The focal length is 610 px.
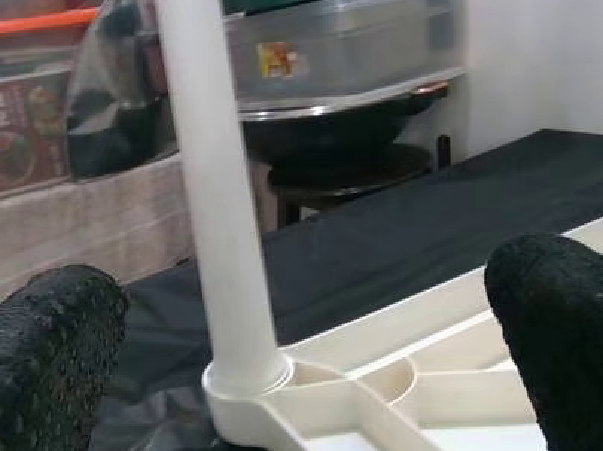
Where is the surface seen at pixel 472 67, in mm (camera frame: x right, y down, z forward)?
(264, -246, 963)

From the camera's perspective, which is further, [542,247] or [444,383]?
[444,383]

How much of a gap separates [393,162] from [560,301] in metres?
0.852

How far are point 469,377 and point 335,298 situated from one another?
164mm

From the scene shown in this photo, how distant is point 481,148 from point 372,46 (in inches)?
10.27

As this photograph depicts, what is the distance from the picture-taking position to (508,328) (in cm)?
9.7

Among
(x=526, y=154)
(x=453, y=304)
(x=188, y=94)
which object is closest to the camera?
(x=188, y=94)

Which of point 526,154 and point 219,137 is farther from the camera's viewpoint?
point 526,154

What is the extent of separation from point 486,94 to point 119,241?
2.139 ft

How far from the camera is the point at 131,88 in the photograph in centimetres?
106.2

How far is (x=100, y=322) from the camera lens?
3.55 inches

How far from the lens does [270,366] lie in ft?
1.089

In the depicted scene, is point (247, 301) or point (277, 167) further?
point (277, 167)

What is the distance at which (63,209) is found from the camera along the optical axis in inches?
38.46

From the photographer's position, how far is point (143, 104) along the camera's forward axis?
1.083 m

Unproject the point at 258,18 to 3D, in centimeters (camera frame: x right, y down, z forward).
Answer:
(-6.4, -30.0, 87.9)

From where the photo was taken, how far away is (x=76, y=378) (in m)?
0.080

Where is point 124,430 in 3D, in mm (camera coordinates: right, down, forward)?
(-103, 119, 345)

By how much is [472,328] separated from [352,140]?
0.559 m

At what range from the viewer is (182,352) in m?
0.421

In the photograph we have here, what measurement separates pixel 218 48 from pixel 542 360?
0.236 meters

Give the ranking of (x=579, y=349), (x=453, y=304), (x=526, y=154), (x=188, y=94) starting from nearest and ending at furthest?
1. (x=579, y=349)
2. (x=188, y=94)
3. (x=453, y=304)
4. (x=526, y=154)

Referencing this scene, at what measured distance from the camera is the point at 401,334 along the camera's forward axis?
0.382m
